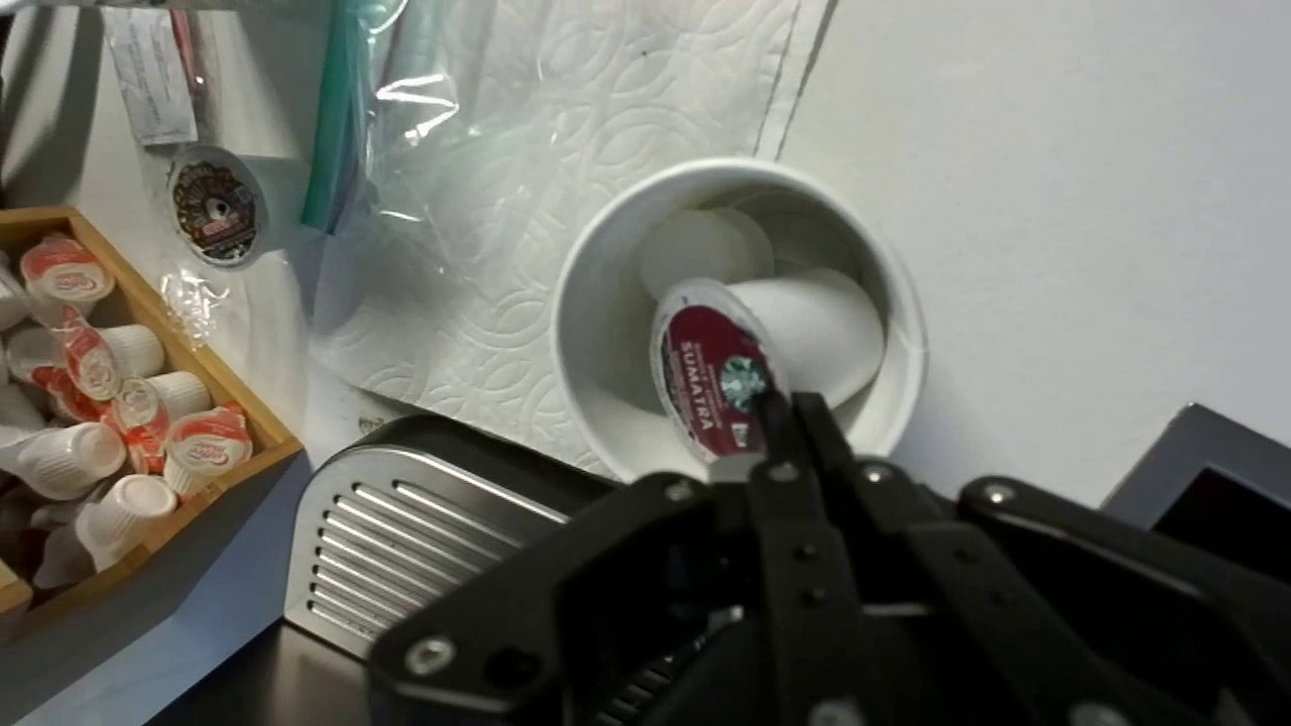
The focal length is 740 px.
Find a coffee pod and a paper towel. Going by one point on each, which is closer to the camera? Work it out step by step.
Coffee pod: at (782, 334), depth ≈ 16.8 cm
Paper towel: at (602, 89), depth ≈ 28.3 cm
Comparison: 16.8 < 28.3
Closer: coffee pod
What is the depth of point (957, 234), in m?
0.265
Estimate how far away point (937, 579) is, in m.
0.093
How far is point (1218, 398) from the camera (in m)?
0.256
